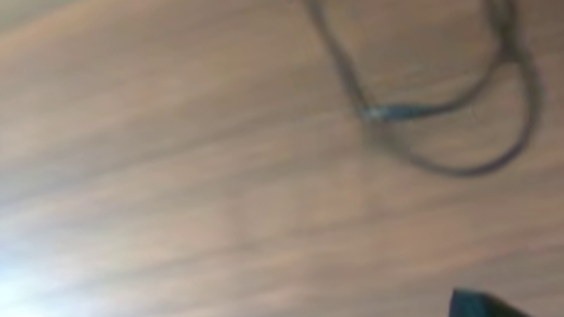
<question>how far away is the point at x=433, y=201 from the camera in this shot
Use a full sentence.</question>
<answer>The distance between the lens and the point at x=433, y=201 is 478mm.</answer>
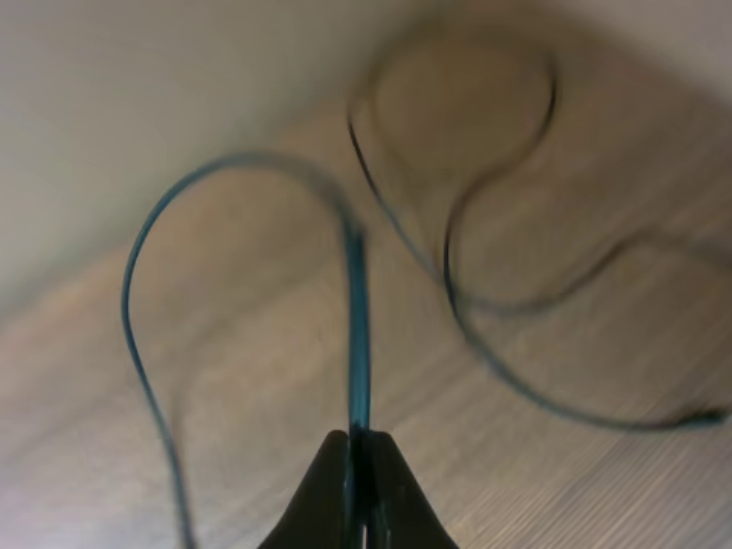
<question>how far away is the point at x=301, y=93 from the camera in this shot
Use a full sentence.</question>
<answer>The distance between the lens and the point at x=301, y=93 is 413mm.</answer>
